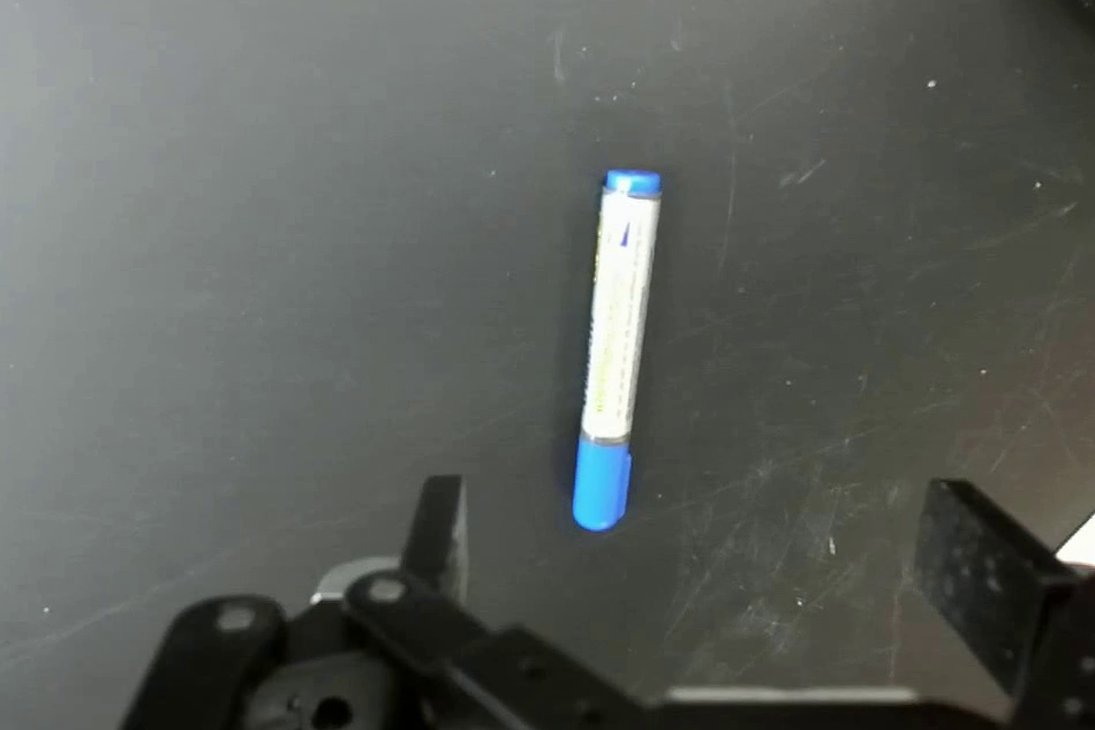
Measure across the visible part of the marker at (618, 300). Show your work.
Real size ≈ 13.4 cm
Edge pixels: (594, 530), (633, 171)
Size in pixels = sqrt((633 - 594)^2 + (530 - 171)^2) = 361 px
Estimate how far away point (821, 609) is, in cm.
38.5
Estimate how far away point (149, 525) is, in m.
0.305
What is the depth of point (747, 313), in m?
0.315
